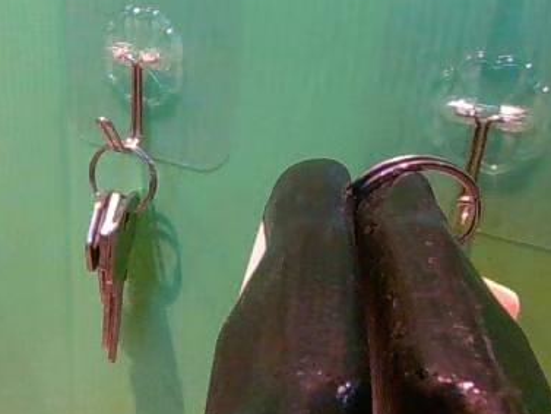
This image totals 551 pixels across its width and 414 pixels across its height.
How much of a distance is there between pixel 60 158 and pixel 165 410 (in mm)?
94

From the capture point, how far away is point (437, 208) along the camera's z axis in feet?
0.293

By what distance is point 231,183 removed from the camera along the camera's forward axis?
17.3cm

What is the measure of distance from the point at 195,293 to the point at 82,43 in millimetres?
85

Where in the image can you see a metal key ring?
[420,161]

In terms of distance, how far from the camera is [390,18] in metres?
0.139

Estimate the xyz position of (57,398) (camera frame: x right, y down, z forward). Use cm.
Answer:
(-8.3, 7.3, 23.7)

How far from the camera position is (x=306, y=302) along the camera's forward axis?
0.210ft

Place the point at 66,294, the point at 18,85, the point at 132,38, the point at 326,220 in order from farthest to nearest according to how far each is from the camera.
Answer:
the point at 66,294
the point at 18,85
the point at 132,38
the point at 326,220

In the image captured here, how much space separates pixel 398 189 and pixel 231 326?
0.042m

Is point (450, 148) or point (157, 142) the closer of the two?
point (450, 148)

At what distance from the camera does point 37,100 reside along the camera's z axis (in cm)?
19.2

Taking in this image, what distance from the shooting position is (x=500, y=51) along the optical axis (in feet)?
0.430

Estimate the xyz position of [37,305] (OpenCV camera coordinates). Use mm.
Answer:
(-87, 35, 224)

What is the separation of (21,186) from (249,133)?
0.303 feet

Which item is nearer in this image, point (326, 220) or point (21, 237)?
point (326, 220)

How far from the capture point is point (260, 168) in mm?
167

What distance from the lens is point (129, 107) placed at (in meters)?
0.179
